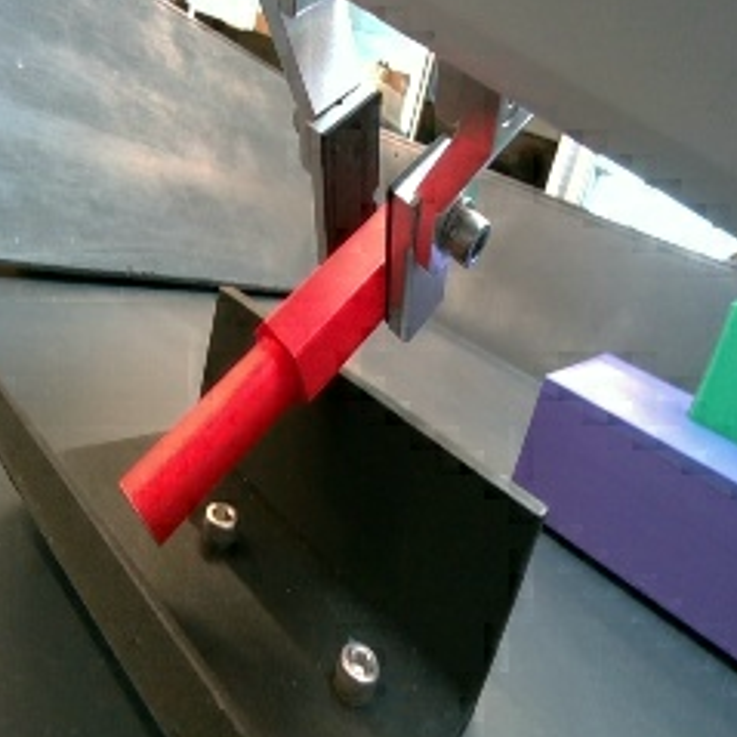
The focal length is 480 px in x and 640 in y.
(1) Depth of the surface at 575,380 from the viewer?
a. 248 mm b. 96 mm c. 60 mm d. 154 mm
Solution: a. 248 mm
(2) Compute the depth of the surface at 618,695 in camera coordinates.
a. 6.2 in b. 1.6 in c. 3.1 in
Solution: a. 6.2 in
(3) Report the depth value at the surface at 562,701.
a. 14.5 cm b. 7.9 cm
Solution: a. 14.5 cm
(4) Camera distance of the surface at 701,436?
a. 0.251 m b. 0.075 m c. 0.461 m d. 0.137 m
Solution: a. 0.251 m
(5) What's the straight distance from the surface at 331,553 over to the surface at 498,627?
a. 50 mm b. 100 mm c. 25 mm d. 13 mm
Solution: a. 50 mm
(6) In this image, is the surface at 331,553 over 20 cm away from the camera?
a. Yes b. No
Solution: b. No
